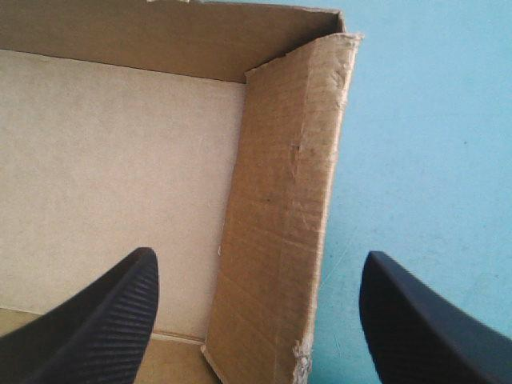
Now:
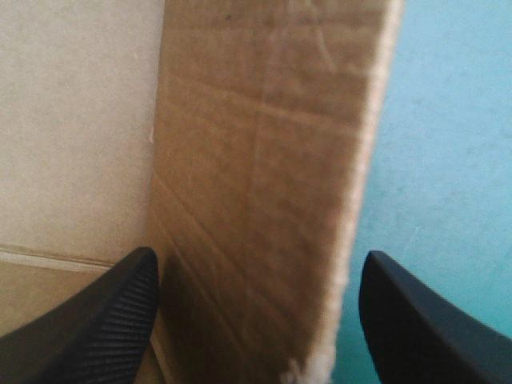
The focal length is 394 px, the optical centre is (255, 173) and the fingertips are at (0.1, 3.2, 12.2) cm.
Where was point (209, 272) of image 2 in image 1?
[258, 318]
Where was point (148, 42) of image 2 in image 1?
[217, 198]
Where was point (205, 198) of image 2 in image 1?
[255, 282]
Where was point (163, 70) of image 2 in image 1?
[230, 216]
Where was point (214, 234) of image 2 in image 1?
[260, 299]
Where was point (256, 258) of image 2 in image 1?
[281, 304]
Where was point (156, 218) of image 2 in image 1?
[222, 299]
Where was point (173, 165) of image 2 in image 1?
[235, 266]
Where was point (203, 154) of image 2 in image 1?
[254, 260]
